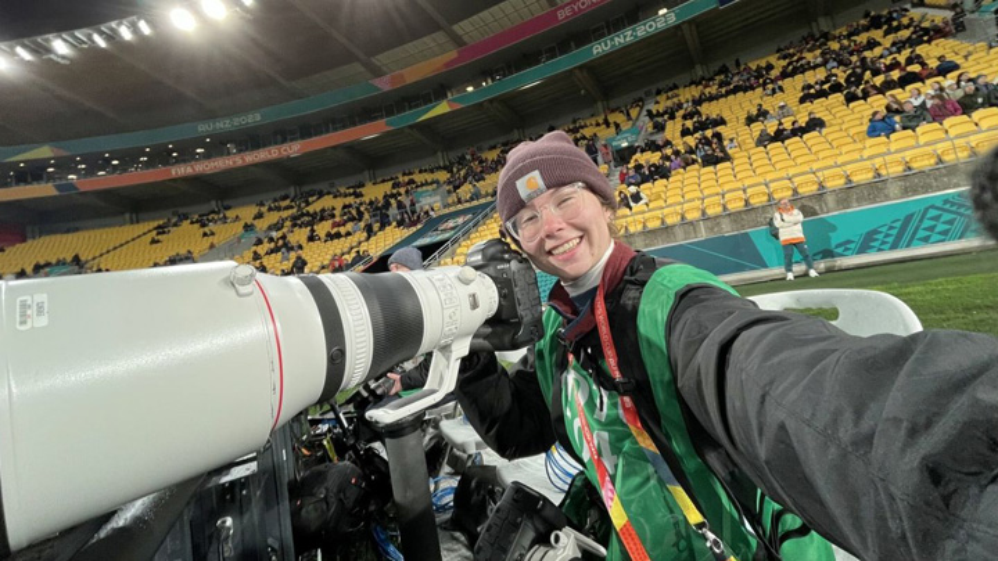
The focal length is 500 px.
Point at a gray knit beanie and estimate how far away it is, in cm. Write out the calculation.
Pixel: (546, 173)
Opposite edges: (499, 180), (595, 165)
Span in the image = √((595 - 499)² + (180 - 165)²) = 97 px
Real span ≈ 18.6 cm
Distance = focal length × real span / span in the image = 500 × 18.6 / 97 = 95.9 cm
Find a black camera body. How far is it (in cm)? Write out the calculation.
Pixel: (512, 297)
Opposite edges: (496, 238), (519, 348)
Span in the image = √((519 - 496)² + (348 - 238)²) = 112 px
Real span ≈ 21.5 cm
Distance = focal length × real span / span in the image = 500 × 21.5 / 112 = 96.0 cm
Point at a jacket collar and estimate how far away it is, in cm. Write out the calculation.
Pixel: (587, 313)
Opposite edges: (559, 337), (629, 248)
Span in the image = √((629 - 559)² + (337 - 248)²) = 113 px
Real span ≈ 18.9 cm
Distance = focal length × real span / span in the image = 500 × 18.9 / 113 = 83.6 cm
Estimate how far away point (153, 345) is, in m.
0.478
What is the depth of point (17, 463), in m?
0.418
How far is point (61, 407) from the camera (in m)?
0.436
